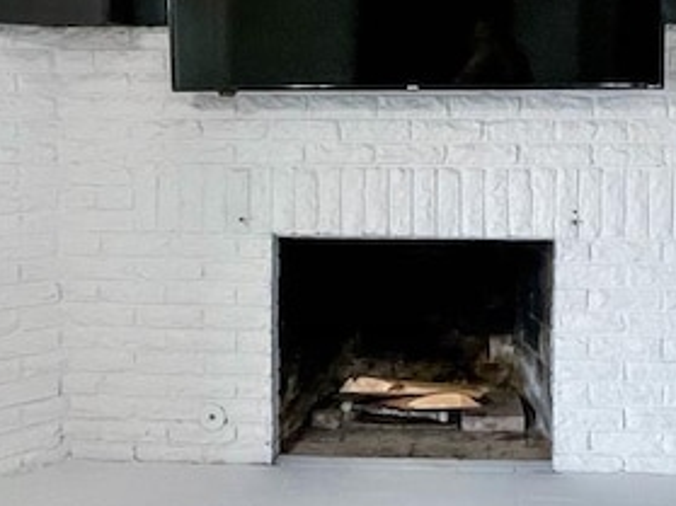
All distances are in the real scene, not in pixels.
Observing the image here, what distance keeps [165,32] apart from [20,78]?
1.44 ft

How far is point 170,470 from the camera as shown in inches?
98.9

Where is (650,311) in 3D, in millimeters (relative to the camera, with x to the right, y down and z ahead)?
(903, 168, 2289)

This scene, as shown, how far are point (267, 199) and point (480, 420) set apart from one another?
100 cm

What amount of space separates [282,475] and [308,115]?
1057 millimetres

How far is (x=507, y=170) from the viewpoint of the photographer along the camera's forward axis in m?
2.33

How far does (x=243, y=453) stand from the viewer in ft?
8.35

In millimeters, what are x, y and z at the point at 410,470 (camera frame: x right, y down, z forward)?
(223, 647, 2458)

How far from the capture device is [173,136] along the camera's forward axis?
2506 mm

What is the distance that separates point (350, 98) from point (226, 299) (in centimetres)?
71

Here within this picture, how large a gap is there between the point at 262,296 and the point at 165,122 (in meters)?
0.59

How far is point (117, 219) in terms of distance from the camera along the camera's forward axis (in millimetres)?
2563

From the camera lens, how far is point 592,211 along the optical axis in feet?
7.52

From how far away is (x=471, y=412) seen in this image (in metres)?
2.69

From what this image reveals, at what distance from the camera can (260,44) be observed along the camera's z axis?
2255 millimetres

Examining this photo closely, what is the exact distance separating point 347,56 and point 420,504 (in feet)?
4.02

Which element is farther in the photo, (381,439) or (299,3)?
(381,439)

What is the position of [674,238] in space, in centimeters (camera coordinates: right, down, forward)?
(97, -4, 226)

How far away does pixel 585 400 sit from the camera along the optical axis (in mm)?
2333
